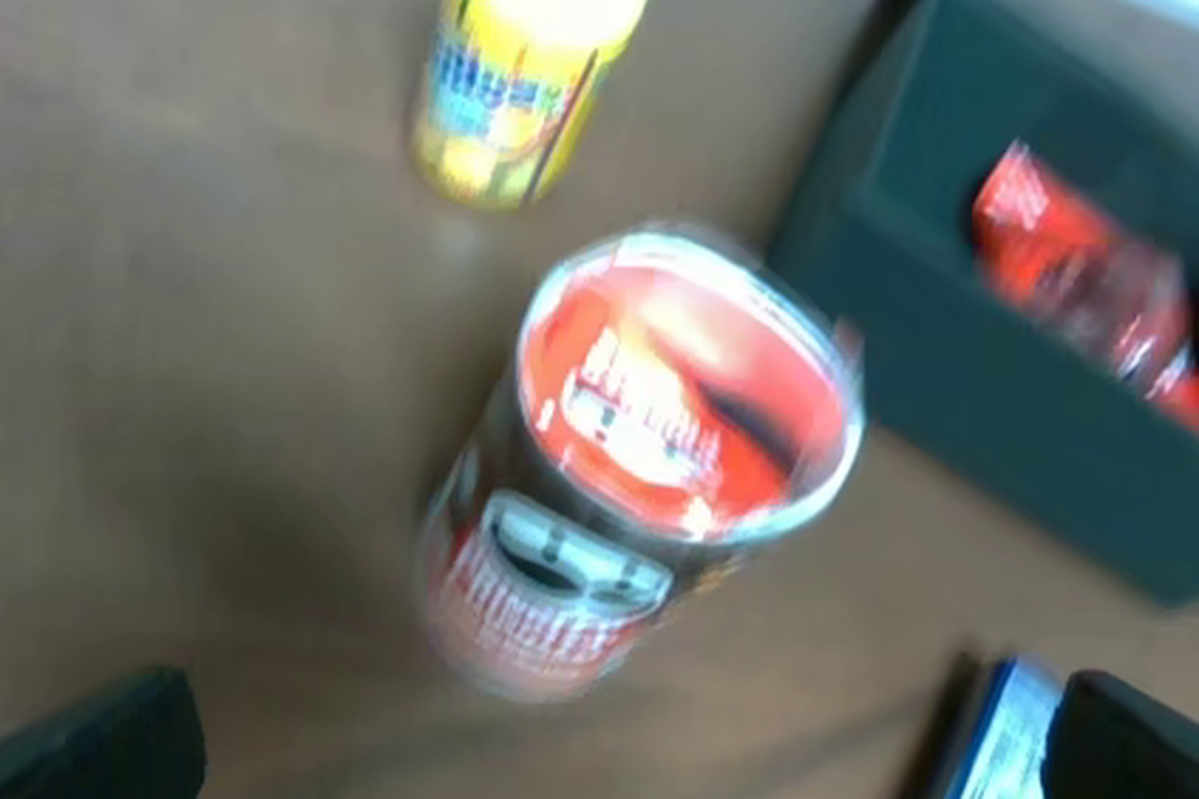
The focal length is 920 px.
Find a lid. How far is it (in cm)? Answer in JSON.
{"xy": [687, 386], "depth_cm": 19.8}
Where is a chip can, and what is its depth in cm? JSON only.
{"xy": [661, 446], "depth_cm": 17.4}
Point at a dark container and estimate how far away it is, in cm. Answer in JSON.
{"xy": [1191, 514], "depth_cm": 30.5}
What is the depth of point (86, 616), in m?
0.205
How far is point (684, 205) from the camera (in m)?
0.358
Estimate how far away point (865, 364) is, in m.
0.320
